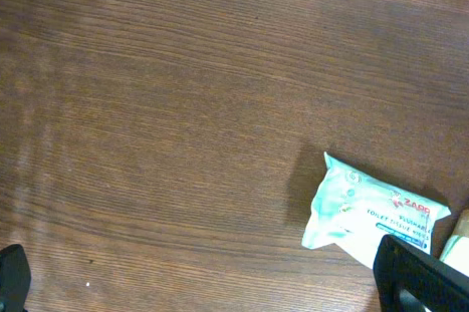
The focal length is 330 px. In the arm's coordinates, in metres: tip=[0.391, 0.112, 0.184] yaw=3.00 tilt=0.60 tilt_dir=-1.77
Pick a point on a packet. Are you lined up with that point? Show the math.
Packet: pixel (365, 210)
Going straight down, the gripper lands at: (183, 216)
Offset right in the picture ≈ 0.147 m
Offset up in the picture ≈ 0.008 m
Picture right, in the arm's axes = (cos(yaw), sin(yaw)) = (cos(3.00), sin(3.00)) = (-0.990, 0.141)
Picture up, in the arm's axes = (-sin(yaw), cos(yaw)) = (-0.141, -0.990)
Move = offset right × picture right + offset up × picture up = 0.147 × (-0.990, 0.141) + 0.008 × (-0.141, -0.990) = (-0.147, 0.013) m
Goal = tip + move = (0.391, 0.112) + (-0.147, 0.013) = (0.244, 0.125) m
Length of the move = √((-0.147)² + 0.013²) = 0.148 m
Lined up (within 0.02 m)? 0.148 ≥ 0.02, so no
